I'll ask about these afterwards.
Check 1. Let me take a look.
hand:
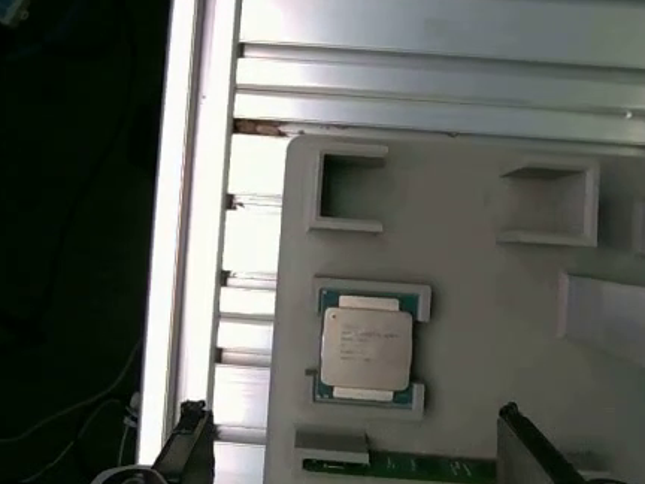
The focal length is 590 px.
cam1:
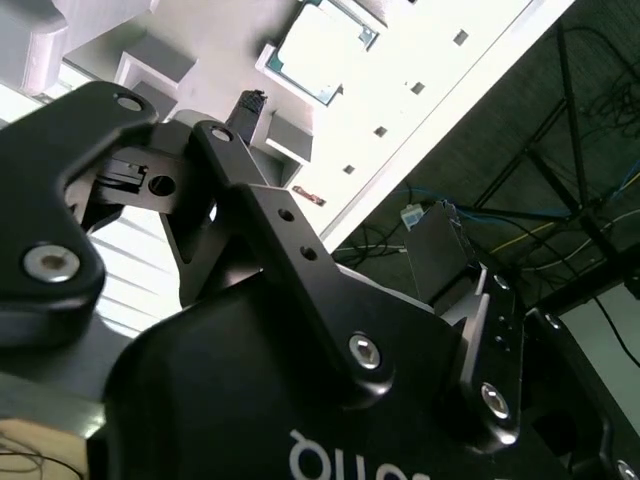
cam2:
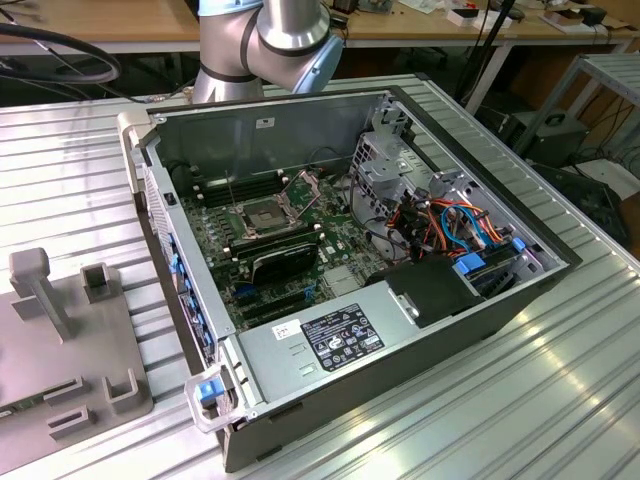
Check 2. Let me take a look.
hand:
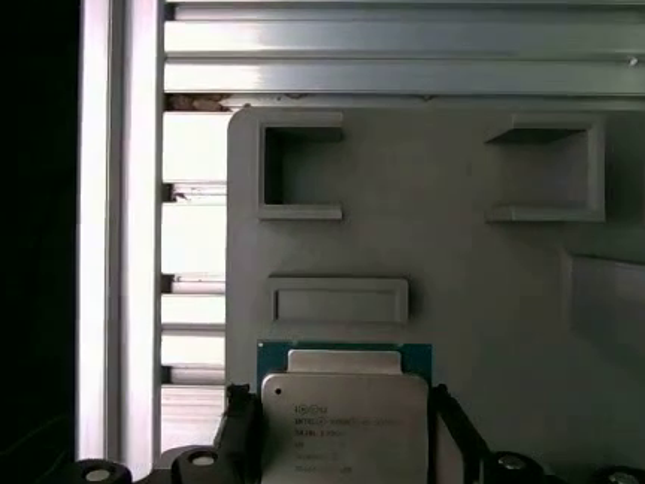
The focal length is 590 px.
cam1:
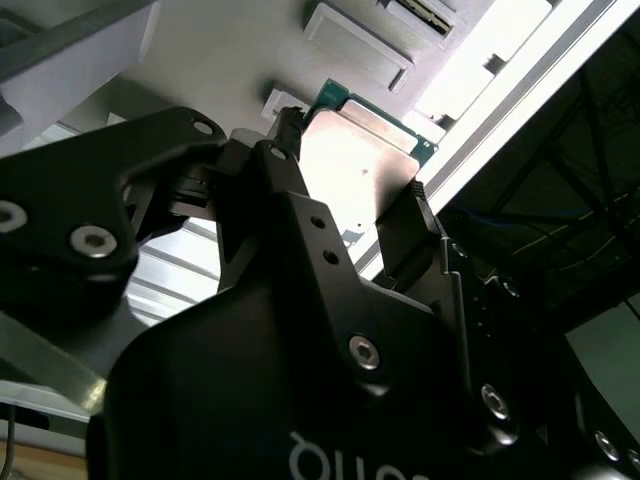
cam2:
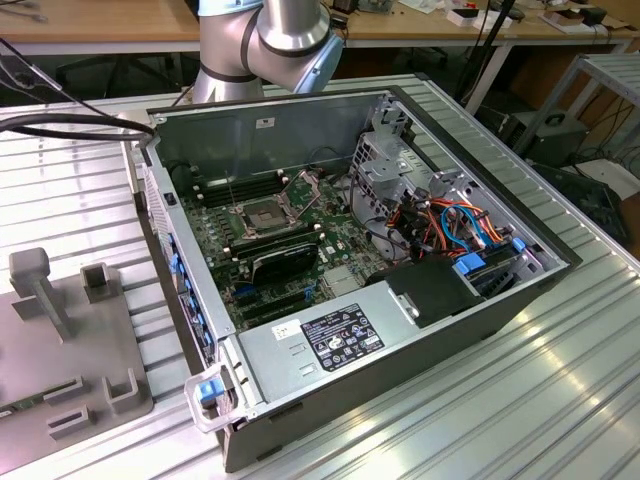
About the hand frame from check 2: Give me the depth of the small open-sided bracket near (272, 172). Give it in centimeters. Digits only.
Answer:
22.9
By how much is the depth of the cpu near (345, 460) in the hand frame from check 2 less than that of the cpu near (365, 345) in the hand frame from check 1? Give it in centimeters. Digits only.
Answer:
13.6
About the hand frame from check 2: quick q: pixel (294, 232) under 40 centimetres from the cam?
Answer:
Yes.
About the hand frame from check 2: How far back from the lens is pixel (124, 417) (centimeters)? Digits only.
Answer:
26.1
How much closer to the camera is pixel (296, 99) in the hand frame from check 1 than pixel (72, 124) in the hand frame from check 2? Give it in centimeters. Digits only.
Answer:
75.8
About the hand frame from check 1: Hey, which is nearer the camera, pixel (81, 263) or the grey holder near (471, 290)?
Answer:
grey holder near (471, 290)
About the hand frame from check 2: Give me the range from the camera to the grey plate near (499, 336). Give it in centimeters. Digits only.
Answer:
25.3
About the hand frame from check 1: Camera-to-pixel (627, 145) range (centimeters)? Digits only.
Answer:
30.6
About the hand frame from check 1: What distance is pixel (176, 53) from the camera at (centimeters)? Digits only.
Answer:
30.4
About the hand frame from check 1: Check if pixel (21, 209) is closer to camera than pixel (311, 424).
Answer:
No.
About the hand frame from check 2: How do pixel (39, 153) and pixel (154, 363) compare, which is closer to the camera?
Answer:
pixel (154, 363)
